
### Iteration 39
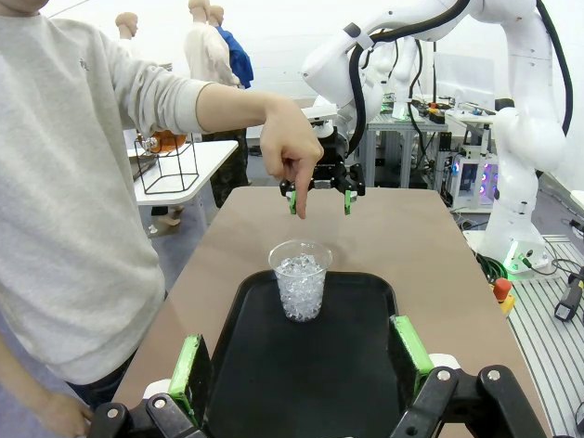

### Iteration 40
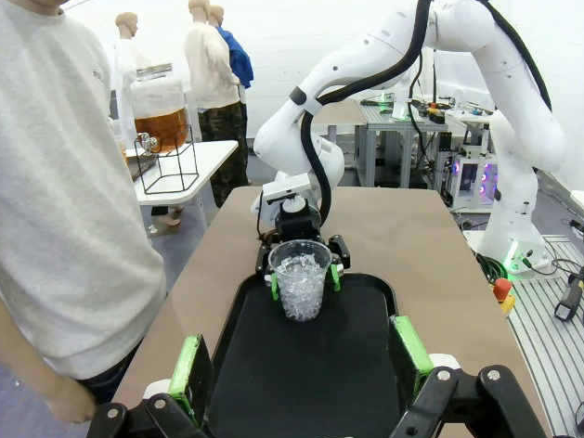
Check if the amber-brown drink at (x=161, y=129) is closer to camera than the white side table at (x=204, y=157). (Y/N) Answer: Y
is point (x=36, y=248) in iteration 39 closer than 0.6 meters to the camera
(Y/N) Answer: Y
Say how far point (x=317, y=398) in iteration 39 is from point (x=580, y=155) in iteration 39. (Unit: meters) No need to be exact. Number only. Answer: 3.59
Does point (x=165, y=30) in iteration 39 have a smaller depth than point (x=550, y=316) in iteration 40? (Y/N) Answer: N
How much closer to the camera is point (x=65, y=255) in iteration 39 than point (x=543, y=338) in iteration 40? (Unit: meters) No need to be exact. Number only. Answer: 0.18
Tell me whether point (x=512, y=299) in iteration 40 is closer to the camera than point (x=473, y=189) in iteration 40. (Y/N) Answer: Y
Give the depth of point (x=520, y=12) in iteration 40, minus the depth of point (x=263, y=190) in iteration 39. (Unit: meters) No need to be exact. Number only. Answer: 1.89
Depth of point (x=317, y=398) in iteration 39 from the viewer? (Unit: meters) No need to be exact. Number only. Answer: 0.39
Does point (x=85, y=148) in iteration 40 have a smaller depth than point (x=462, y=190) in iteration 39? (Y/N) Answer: Y
